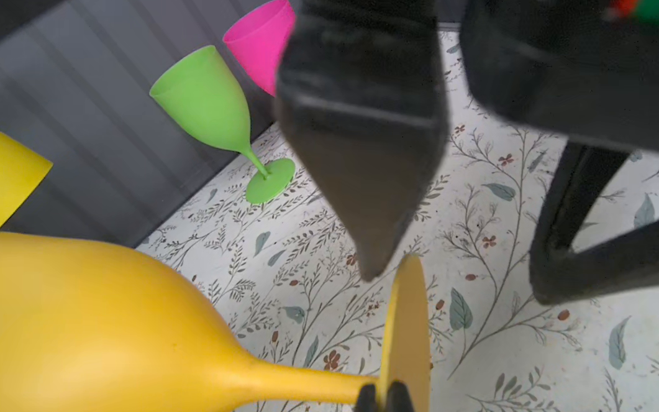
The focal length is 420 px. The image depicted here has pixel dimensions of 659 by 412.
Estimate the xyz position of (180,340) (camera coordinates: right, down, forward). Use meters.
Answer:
(-0.045, 0.038, 0.141)

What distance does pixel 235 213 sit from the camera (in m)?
0.56

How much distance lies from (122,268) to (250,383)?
0.188ft

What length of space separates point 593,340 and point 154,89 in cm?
46.4

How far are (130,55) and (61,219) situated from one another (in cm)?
22.5

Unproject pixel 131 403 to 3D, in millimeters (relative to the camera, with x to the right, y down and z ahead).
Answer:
(-56, 52, 134)

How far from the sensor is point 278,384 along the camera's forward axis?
13.5cm

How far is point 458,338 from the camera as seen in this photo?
11.55 inches

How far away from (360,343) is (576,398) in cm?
15.5

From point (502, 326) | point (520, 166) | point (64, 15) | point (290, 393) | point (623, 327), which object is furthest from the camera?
point (64, 15)

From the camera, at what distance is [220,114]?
1.526ft

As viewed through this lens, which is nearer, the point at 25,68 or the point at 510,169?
the point at 510,169

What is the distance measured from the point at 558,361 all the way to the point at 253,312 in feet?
0.89

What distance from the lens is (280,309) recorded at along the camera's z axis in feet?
1.33

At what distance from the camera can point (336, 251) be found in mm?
415

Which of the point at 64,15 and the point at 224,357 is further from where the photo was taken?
the point at 64,15

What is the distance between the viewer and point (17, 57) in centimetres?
53.3

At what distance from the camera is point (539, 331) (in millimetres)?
266

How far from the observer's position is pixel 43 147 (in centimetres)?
57.8

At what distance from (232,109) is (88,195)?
28.2cm

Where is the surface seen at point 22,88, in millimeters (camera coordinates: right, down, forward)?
(-365, -136, 545)

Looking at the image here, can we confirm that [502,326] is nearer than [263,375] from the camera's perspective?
No

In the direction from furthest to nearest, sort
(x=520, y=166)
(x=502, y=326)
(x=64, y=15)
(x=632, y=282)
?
(x=64, y=15)
(x=520, y=166)
(x=502, y=326)
(x=632, y=282)
